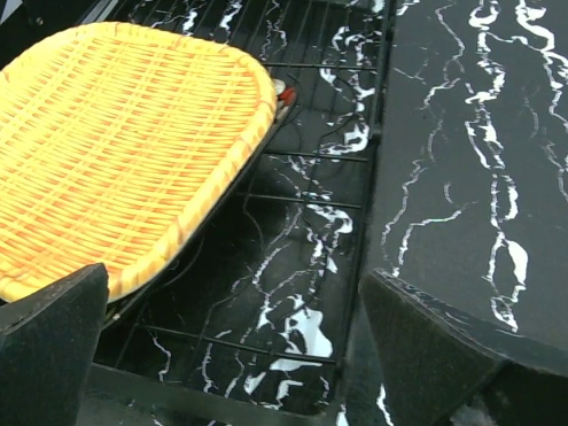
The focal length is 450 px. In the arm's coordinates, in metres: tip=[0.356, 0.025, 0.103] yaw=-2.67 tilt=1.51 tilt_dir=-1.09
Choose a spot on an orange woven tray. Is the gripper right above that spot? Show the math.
Orange woven tray: at (94, 153)
Spot straight below the gripper: (247, 373)
Error right in the picture ~ -0.089 m
Error up in the picture ~ 0.120 m
Picture right, in the arm's axes = (cos(yaw), sin(yaw)) = (cos(-2.67), sin(-2.67)) = (-0.891, -0.454)
Picture up, in the arm's axes = (-sin(yaw), cos(yaw)) = (0.454, -0.891)
Move = error right * picture right + error up * picture up = -0.089 * (-0.891, -0.454) + 0.120 * (0.454, -0.891) = (0.134, -0.067) m
Goal = tip + move = (0.356, 0.025) + (0.134, -0.067) = (0.490, -0.042) m
Distance to move = sqrt(0.134**2 + (-0.067)**2) = 0.150 m
Lined up (within 0.02 m)? 0.150 >= 0.02, so no
